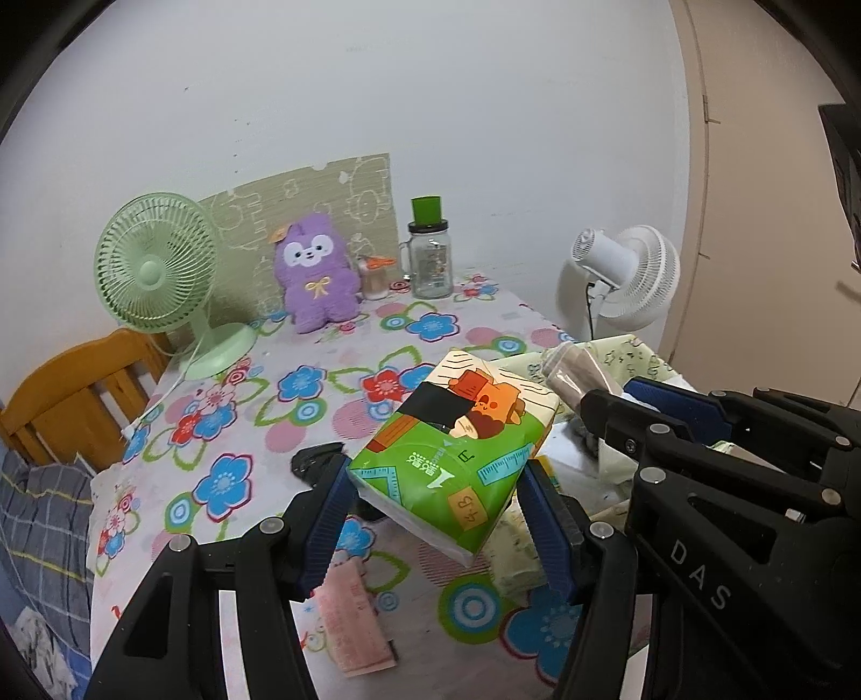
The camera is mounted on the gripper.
<question>To make the green pack as far from the camera as the purple plush toy, which way would the green pack need to move, away from the camera or toward the camera?
[1] away from the camera
[2] toward the camera</question>
<answer>[1]</answer>
<question>If the green pack were picked up and set down right beside the purple plush toy, would it have moved mostly away from the camera or toward the camera?
[1] toward the camera
[2] away from the camera</question>
<answer>[2]</answer>
<question>Looking from the bottom of the picture upward, is the pink packet located at [360, 650] seen earlier than the green pack?
[1] no
[2] yes</question>
<answer>[2]</answer>
<question>Trimming the picture strip by strip from its top, does the purple plush toy survive longer than the green pack?
[1] yes
[2] no</question>
<answer>[2]</answer>
